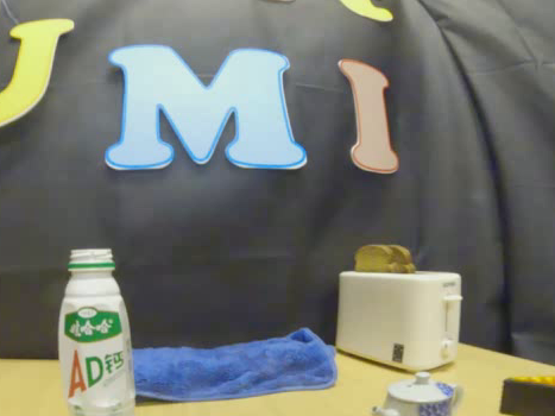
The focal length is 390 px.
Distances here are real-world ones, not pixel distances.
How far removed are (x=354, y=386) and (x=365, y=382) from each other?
2.7 cm

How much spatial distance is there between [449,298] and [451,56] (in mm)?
809

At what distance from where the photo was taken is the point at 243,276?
686 millimetres

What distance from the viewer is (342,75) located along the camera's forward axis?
85.4 cm

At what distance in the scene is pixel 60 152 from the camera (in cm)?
60.0

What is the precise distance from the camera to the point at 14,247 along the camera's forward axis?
0.547 metres

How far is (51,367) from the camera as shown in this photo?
50.4cm

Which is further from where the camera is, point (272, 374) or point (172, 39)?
point (172, 39)

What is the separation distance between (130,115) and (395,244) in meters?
0.621

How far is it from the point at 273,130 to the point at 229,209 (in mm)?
204

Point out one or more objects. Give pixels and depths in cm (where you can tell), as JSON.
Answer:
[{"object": "water bottle", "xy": [98, 370]}, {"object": "white toaster", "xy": [398, 319], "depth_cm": 56.9}]

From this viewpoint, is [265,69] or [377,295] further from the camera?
[265,69]

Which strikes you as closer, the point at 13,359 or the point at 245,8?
the point at 13,359

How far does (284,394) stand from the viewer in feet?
1.518

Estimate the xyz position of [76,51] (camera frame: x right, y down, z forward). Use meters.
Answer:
(-0.366, -0.382, 0.641)

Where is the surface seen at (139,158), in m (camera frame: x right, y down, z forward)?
(-0.235, -0.104, 0.641)

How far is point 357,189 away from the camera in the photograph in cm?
81.0

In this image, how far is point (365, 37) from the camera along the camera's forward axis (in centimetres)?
91.6
